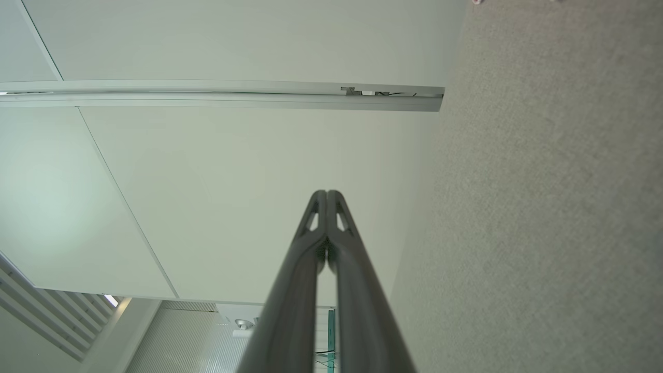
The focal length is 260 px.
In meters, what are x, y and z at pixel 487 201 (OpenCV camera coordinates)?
(0.144, 0.018, 0.231)

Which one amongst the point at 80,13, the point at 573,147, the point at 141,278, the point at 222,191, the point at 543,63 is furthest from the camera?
the point at 141,278

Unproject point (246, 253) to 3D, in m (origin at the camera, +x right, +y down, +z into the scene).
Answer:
(-0.335, 0.287, 1.027)

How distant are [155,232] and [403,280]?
94.6cm

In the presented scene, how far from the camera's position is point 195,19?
56.9 centimetres

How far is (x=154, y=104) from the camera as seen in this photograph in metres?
0.684

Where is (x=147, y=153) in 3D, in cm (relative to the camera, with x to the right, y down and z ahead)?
(-56.0, -8.7, 77.3)

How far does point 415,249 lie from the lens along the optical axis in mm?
438

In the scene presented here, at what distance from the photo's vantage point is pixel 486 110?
0.241 meters

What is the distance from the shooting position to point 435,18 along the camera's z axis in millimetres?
545

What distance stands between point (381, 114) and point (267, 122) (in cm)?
30.8

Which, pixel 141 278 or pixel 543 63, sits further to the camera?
pixel 141 278

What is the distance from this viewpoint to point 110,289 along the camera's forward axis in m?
1.215

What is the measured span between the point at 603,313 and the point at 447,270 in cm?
18.2

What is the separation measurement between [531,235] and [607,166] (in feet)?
0.222

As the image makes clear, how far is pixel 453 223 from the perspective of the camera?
295 mm

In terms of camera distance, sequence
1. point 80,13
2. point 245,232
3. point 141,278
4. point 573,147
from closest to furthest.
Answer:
1. point 573,147
2. point 80,13
3. point 245,232
4. point 141,278

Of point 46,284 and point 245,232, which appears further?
point 46,284

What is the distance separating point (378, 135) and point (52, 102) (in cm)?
93.8

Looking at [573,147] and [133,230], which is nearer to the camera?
[573,147]

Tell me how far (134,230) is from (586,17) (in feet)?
4.167

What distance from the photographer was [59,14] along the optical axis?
562 millimetres

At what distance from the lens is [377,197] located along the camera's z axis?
0.835 m
